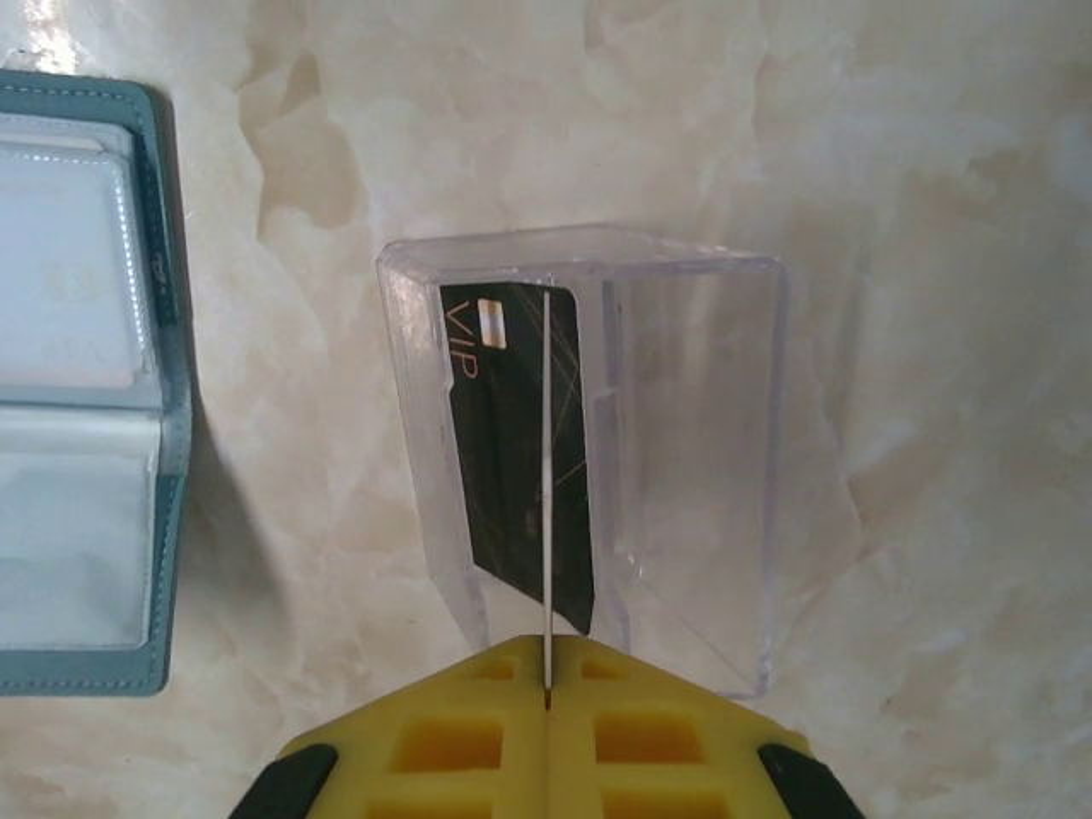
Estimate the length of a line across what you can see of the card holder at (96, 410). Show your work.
Actual span ≈ 15.1 cm
Edges: (95, 79), (95, 693)
Span in pixels = 693 − 79 = 614 px
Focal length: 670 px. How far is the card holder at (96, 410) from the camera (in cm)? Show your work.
Distance from the camera = focal length × actual span ÷ span in pixels = 670 × 15.1 ÷ 614 = 16.5 cm
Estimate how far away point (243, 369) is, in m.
0.18
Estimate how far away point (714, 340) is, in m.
0.19
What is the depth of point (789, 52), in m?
0.16
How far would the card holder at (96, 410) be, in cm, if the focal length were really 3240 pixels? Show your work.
Distance from the camera = focal length × actual span ÷ span in pixels = 3240 × 15.1 ÷ 614 = 79.7 cm
